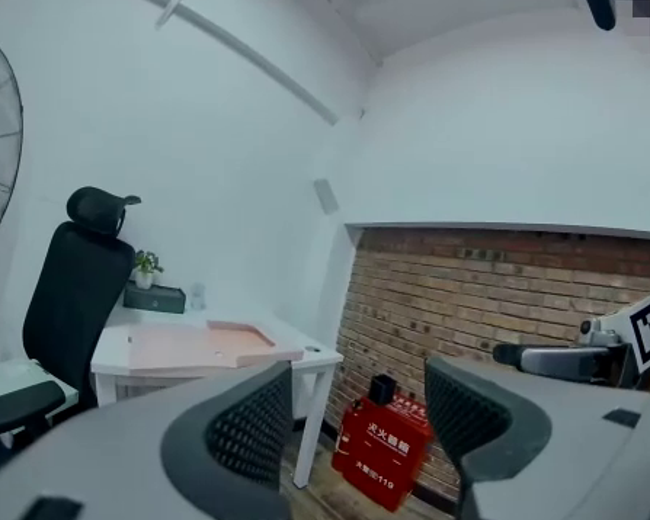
Report the depth value at the spot at pixel (284,145).

Roughly 1.211 meters.

What's the depth of the spot at pixel (230,356) in this frame?

Roughly 0.597 meters.

Is it more than 2 meters from the camera to the spot at pixel (256,147)? (yes/no)

No.

how much behind the spot at pixel (201,87) is the spot at pixel (358,394)

Roughly 0.306 meters.

Could you estimate how far the spot at pixel (500,115) is from the camera?

Roughly 0.744 meters.

